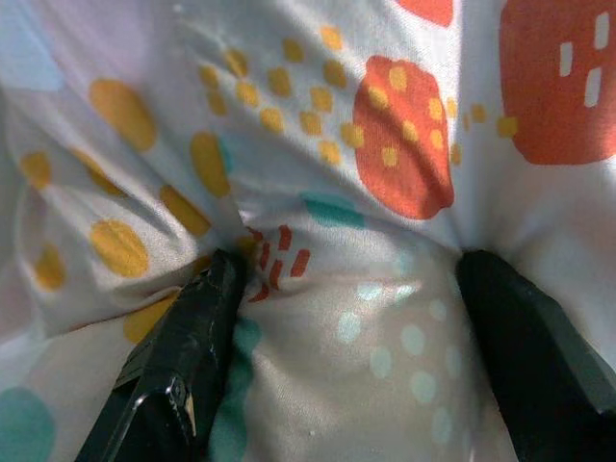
Find the depth of the point at (350, 363).
approximately 75 millimeters

Find the distance between the point at (354, 328) and the camera.
approximately 76 millimeters

Depth reading at the point at (332, 49)?
approximately 73 millimeters

Work out how far the point at (187, 402) is from the camera's viewpoint.
approximately 70 millimeters

how far between the point at (354, 328) and the point at (187, 402)
approximately 33 millimeters

How far away does the point at (109, 238) sit from the point where this was shot?
approximately 87 millimeters

At what distance from the camera does the point at (127, 306) appear?
approximately 88 millimeters

How far is it from the point at (332, 49) over to the point at (350, 363)?
approximately 59 millimeters

